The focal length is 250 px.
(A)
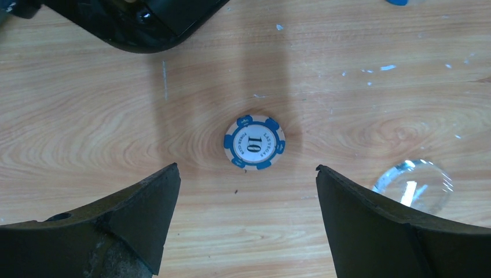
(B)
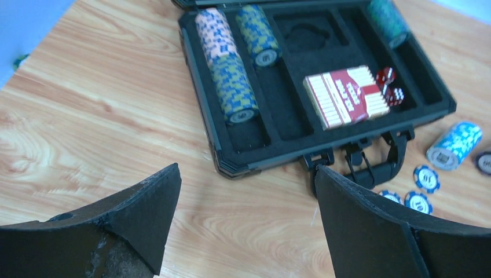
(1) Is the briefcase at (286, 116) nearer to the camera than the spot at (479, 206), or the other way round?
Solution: the briefcase at (286, 116)
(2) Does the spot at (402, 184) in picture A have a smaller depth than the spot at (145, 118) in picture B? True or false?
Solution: true
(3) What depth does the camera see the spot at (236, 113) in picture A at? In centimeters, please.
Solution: 15.6 centimeters
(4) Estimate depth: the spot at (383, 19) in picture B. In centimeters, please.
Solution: 35.6 centimeters
